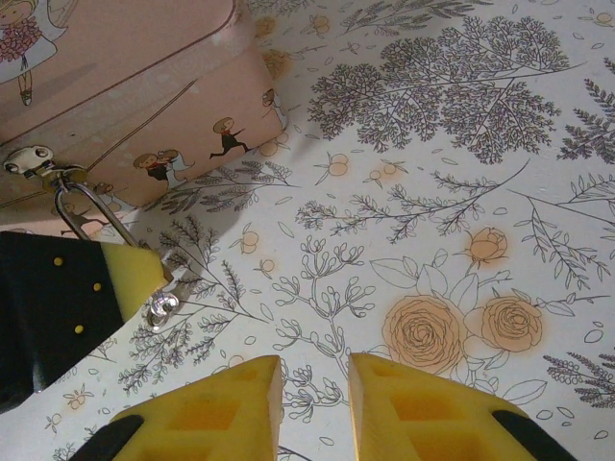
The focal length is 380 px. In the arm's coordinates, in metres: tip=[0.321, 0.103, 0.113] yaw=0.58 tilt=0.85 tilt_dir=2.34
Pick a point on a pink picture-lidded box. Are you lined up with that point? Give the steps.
Pink picture-lidded box: at (148, 93)
Spot straight below the gripper: (357, 378)
Gap right in the image ≈ -0.081 m
Gap up in the image ≈ 0.123 m
Image right, in the arm's axes = (cos(yaw), sin(yaw)) = (cos(0.58), sin(0.58)) = (0.836, 0.548)
Image up, in the arm's axes = (-sin(yaw), cos(yaw)) = (-0.548, 0.836)
Move = gap right × image right + gap up × image up = -0.081 × (0.836, 0.548) + 0.123 × (-0.548, 0.836) = (-0.135, 0.058) m
Target = tip + move = (0.321, 0.103) + (-0.135, 0.058) = (0.186, 0.161) m
Length of the move = √((-0.135)² + 0.058²) = 0.147 m
Lined up (within 0.02 m)? 0.147 ≥ 0.02, so no
